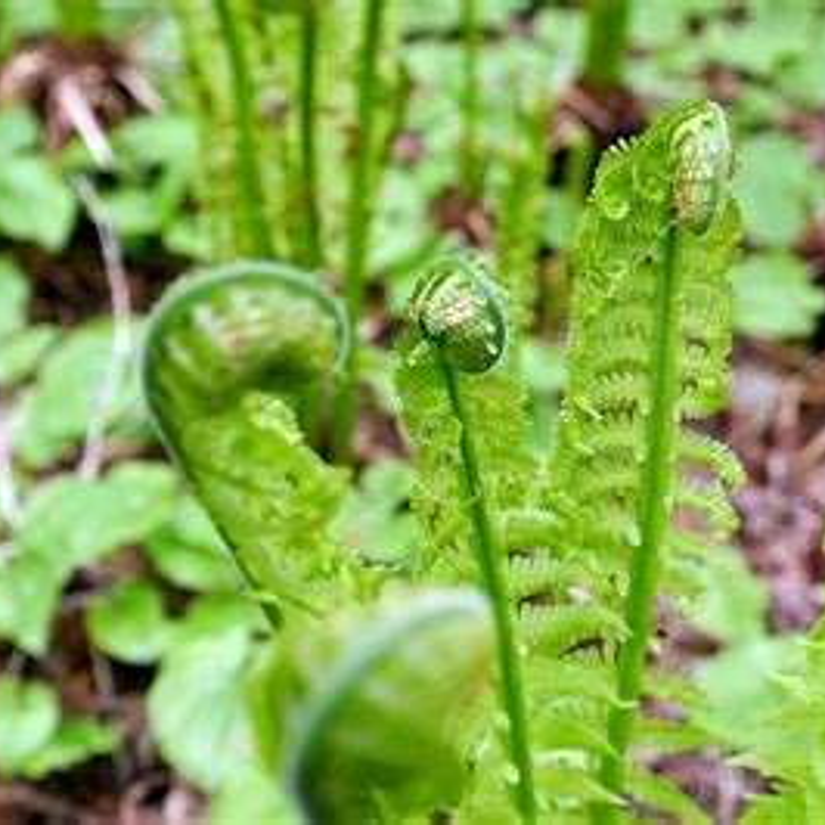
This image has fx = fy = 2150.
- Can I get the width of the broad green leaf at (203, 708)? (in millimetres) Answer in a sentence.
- To grasp the broad green leaf at (203, 708), the gripper must open about 41mm.
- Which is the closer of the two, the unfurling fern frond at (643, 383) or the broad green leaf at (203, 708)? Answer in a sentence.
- Of the unfurling fern frond at (643, 383) and the broad green leaf at (203, 708), the camera is closer to the unfurling fern frond.
